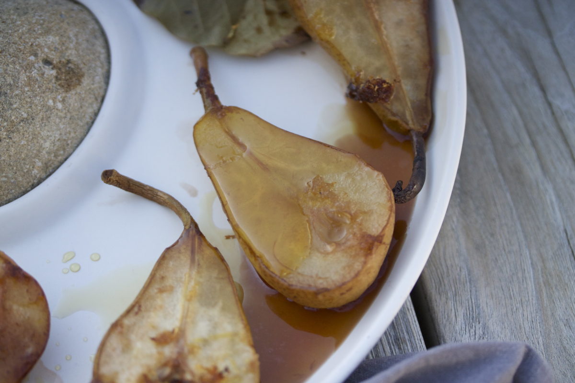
### Camera distance of the pear half with stem at [294, 202]? Use a full sentence.
Measured from the camera, the pear half with stem at [294, 202] is 26.3 cm away.

### What's the camera depth reading for the pear stem tip at [148, 194]? Use a full sentence.
The camera is separated from the pear stem tip at [148, 194] by 28.9 cm.

### Guess how far the surface at [434, 142] is from the lens. Use a full sentence.
Looking through the camera, the surface at [434, 142] is about 28.9 cm away.

### Estimate how far the pear stem tip at [148, 194] lies from the surface at [510, 135] in the physical scene. Use a full sentence.
As the crow flies, the surface at [510, 135] to the pear stem tip at [148, 194] is 16.5 cm.

### Estimate, in the real 3D scene, the distance from the surface at [85, 228] to the pear half with stem at [294, 202]. Use a full sentence.
Measured point to point, the surface at [85, 228] and the pear half with stem at [294, 202] are 8.9 cm apart.

### Depth reading at the surface at [169, 173]? Use a full sentence.
From where the picture was taken, the surface at [169, 173] is about 30.0 cm away.

### Please report the distance between the lens and the surface at [85, 228]. Use a full sentence.
From where the picture was taken, the surface at [85, 228] is about 29.2 cm away.

